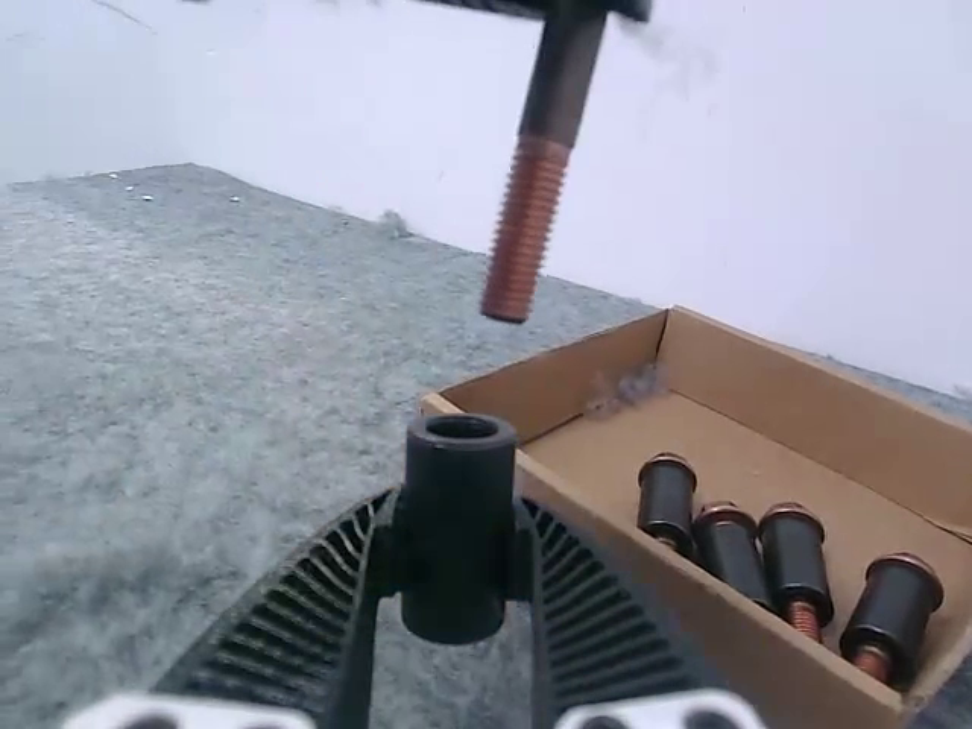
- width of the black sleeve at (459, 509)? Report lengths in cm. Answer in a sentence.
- The real width of the black sleeve at (459, 509) is roughly 2.1 cm.
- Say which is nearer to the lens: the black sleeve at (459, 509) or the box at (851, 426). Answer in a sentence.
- Between the black sleeve at (459, 509) and the box at (851, 426), the one more in the foreground is the black sleeve.
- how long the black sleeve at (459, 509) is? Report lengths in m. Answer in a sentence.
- Taking its longest dimension, the black sleeve at (459, 509) measures about 0.041 m.
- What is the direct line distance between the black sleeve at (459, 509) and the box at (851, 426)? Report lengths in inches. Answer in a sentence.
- The distance separating the black sleeve at (459, 509) and the box at (851, 426) is roughly 9.5 in.
